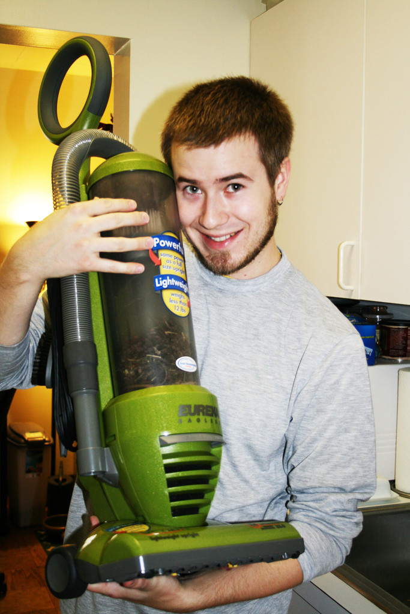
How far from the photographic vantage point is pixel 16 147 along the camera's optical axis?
3.64 metres

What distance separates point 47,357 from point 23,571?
244 centimetres

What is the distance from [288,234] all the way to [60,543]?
7.61ft

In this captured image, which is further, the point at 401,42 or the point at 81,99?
the point at 81,99

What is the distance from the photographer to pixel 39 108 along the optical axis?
0.99 meters

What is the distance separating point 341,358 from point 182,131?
49 centimetres

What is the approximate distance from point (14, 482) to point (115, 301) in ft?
9.74

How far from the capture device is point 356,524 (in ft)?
3.00

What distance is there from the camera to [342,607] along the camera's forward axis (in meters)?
1.15

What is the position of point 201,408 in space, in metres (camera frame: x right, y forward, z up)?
(0.00, 0.70, -0.14)

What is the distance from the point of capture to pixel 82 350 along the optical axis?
2.47 ft

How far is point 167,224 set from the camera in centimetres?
82

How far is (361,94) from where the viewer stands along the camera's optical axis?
145cm

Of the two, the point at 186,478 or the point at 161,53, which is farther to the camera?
the point at 161,53

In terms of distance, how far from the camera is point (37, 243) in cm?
74

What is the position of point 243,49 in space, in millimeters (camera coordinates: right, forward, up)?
(147, 2008, 989)

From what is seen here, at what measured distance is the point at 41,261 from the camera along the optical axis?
75 cm

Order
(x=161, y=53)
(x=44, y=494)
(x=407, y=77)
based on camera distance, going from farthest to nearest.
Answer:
1. (x=44, y=494)
2. (x=161, y=53)
3. (x=407, y=77)

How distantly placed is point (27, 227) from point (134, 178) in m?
3.04

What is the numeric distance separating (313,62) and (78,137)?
3.61 feet

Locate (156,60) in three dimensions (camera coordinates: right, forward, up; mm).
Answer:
(-174, 1877, 884)

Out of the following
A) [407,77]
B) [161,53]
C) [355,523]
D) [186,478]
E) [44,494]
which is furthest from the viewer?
[44,494]

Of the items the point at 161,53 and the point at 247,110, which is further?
the point at 161,53
